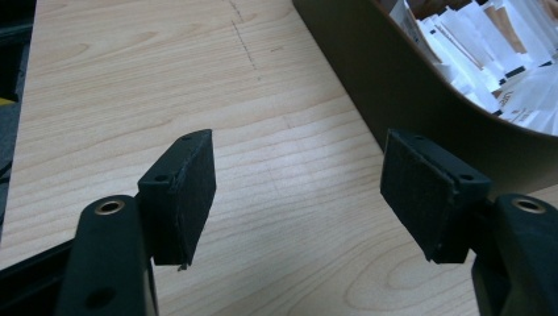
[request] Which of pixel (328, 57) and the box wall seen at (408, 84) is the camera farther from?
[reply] pixel (328, 57)
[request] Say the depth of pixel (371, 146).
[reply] 17.3 centimeters
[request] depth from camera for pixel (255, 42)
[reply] 22.3 centimeters
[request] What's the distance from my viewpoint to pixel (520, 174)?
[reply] 12.0 centimeters
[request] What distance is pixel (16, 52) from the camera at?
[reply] 118.5 centimeters
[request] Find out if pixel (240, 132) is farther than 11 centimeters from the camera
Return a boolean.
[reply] true
